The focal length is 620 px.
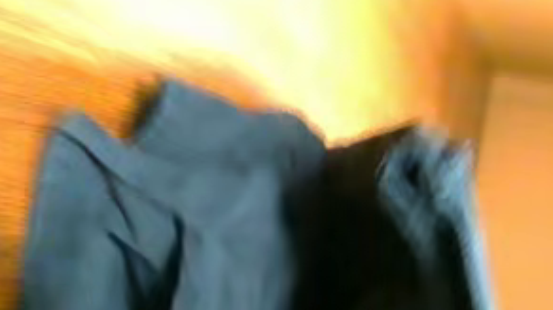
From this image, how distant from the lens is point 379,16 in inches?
21.61

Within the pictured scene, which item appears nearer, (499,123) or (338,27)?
(338,27)

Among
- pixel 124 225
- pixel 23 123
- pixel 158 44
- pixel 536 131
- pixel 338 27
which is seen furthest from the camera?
pixel 536 131

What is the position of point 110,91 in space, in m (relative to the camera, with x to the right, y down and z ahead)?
(-0.073, -0.028, 0.272)

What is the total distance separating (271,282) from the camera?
35.1 cm

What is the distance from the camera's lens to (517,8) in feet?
2.48

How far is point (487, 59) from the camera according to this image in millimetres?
975

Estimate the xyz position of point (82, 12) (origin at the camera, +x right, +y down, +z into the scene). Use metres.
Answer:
(-0.080, -0.058, 0.253)

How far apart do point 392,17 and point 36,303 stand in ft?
1.43

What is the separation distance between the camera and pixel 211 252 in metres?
0.31

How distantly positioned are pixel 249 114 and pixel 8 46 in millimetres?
146

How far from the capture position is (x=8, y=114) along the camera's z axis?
0.747 ft

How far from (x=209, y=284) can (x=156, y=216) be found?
0.05 meters

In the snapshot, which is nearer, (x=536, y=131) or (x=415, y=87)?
(x=415, y=87)

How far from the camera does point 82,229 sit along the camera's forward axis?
26.1cm

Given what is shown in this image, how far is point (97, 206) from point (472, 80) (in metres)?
0.75

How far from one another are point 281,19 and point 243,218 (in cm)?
13.8

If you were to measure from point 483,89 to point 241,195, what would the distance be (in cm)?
76.2

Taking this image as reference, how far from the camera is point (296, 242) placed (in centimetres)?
36.6

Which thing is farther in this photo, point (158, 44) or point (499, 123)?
point (499, 123)

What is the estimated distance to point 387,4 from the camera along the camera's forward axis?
559 millimetres

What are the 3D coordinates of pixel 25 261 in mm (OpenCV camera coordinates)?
(-100, 43, 242)

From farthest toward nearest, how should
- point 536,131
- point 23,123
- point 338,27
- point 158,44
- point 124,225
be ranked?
point 536,131 > point 338,27 > point 158,44 > point 124,225 > point 23,123
